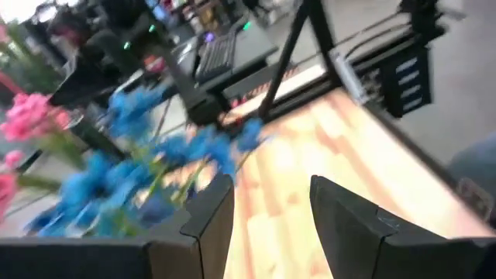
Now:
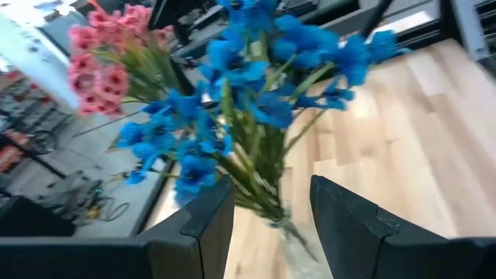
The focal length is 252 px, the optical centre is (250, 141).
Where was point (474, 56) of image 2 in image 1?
[358, 102]
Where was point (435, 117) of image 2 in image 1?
[341, 157]
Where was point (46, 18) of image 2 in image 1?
out of view
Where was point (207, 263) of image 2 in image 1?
on the gripper
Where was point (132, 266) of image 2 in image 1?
on the gripper
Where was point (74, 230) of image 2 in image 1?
out of view
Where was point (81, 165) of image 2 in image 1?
out of view
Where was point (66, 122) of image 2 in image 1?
out of view
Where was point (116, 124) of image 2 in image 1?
[32, 205]
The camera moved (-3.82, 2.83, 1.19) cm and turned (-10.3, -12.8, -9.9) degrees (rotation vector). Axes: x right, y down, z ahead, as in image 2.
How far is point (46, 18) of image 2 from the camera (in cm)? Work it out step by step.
Match in image 1: out of view, so can't triangulate
Depth by eye ≈ 444.9 cm
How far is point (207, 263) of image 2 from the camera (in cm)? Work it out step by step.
Match in image 1: it moves with the camera, so can't triangulate
Depth by eye ≈ 6.5 cm
